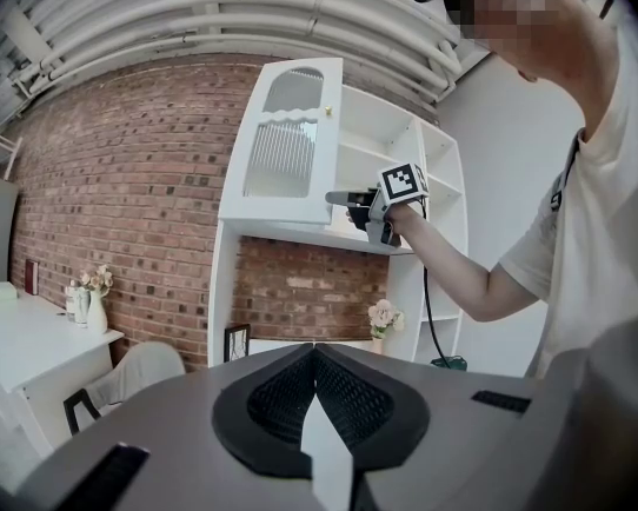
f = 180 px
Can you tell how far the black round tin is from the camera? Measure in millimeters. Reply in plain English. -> I don't see any black round tin in this image.
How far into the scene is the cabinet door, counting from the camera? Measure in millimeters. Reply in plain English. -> I'd say 460 mm.
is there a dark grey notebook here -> No
